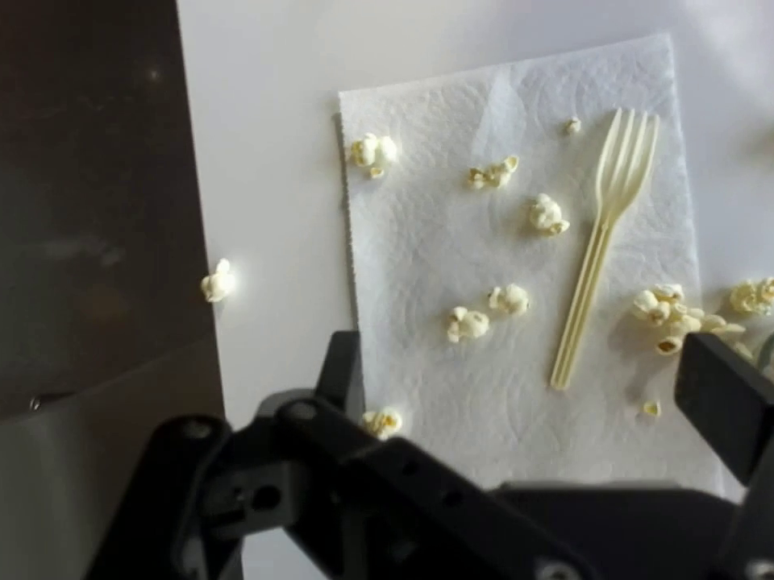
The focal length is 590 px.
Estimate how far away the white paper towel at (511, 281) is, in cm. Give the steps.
True span ≈ 17.9 cm
Opposite edges: (357, 297), (696, 262)
Span in the image = √((696 - 357)² + (297 - 262)²) = 341 px
Depth = focal length × true span / span in the image = 590 × 17.9 / 341 = 31.0 cm
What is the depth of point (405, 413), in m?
0.33
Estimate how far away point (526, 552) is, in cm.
7.2
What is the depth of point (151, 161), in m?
1.22
